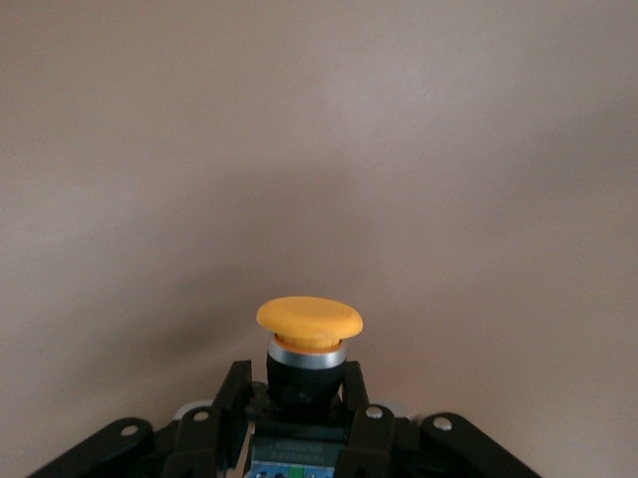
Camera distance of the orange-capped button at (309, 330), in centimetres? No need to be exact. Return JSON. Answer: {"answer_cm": 14}
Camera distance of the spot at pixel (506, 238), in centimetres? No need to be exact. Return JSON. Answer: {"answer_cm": 40}
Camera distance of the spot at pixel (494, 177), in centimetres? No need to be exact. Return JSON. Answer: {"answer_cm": 38}
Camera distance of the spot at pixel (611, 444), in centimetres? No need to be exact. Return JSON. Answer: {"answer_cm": 46}
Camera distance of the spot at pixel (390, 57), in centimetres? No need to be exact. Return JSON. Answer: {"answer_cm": 35}
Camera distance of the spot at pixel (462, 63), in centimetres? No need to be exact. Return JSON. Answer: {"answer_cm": 36}
